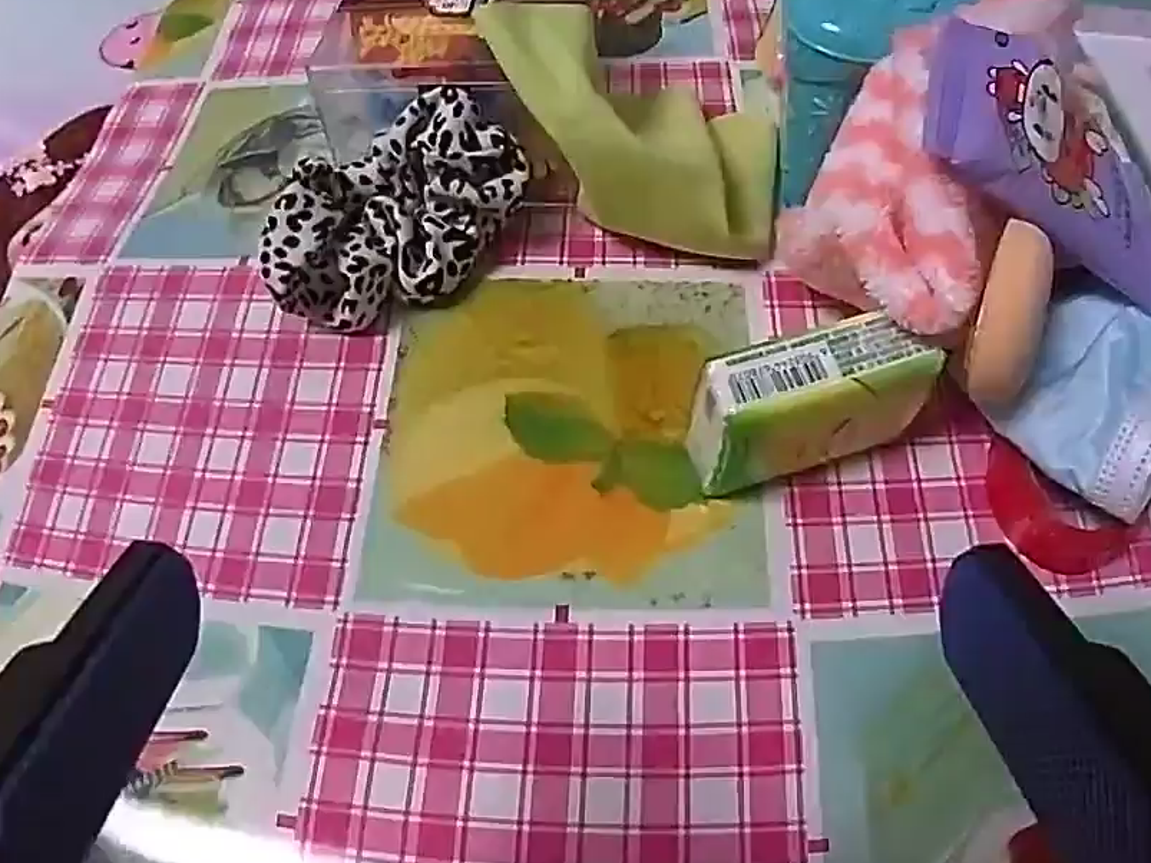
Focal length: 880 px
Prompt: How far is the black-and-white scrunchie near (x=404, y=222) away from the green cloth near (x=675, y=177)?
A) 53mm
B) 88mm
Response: B) 88mm

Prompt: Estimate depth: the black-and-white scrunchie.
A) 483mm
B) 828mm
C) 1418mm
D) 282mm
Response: D) 282mm

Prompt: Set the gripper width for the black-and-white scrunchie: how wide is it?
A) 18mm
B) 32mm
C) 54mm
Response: C) 54mm

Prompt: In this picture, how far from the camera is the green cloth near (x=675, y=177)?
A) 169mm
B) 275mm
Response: B) 275mm

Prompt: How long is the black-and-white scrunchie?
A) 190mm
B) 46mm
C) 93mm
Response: C) 93mm

